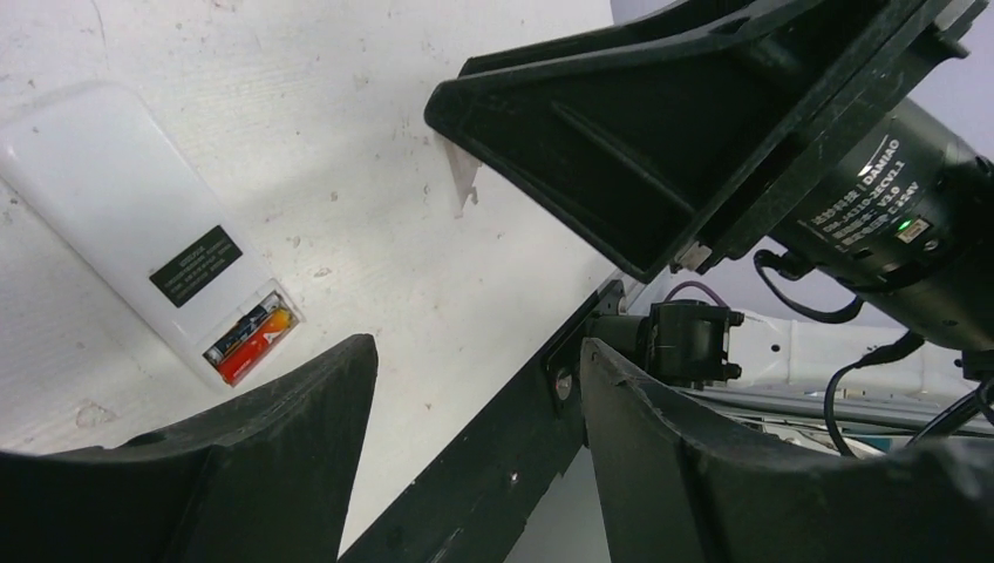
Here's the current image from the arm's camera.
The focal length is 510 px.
For horizontal centring in the image, the dark label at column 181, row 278 has to move to the right.
The reddish battery is the target; the vertical direction the dark label needs to travel in the image is down.
Centring the reddish battery horizontally in the photo means moving it to the right.
